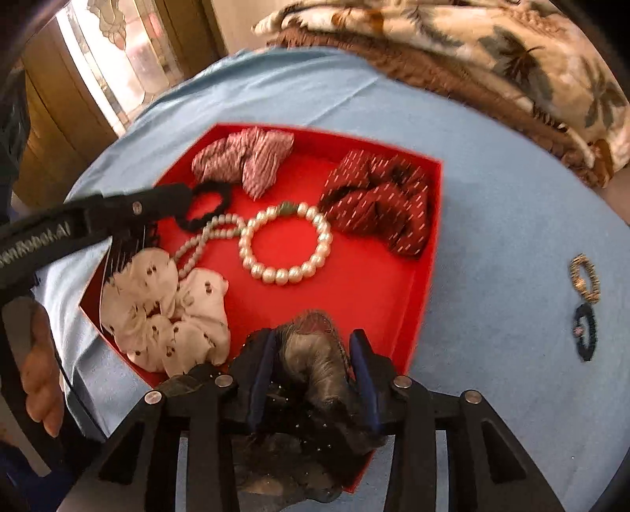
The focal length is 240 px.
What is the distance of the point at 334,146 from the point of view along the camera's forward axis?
7.75 inches

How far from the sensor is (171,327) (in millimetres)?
121

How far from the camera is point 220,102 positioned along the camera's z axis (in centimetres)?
32.1

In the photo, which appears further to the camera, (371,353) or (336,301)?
(336,301)

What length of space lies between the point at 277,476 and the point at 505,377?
6.13 inches

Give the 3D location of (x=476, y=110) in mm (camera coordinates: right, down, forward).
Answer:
(286, -280, 273)

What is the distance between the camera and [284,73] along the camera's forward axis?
0.34 metres

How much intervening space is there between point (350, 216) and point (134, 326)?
0.15m

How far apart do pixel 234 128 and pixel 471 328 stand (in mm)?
280

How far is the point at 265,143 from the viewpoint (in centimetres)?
18.2

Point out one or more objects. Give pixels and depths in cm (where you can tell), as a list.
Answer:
- pearl bracelet [285,244]
- red dotted scrunchie [378,205]: 14.8 cm
- dark grey shimmery scrunchie [310,354]: 9.9 cm
- white cherry scrunchie [169,322]: 12.4 cm
- red tray [434,219]: 14.1 cm

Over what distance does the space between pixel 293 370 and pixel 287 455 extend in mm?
38

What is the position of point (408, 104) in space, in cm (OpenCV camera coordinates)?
(14.3, -24.5, 27.1)

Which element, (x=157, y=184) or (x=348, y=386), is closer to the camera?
(x=348, y=386)

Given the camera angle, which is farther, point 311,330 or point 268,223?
point 268,223

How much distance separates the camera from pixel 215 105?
0.32m

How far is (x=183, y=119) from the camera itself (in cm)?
31.2

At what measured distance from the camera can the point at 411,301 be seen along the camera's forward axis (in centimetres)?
13.9
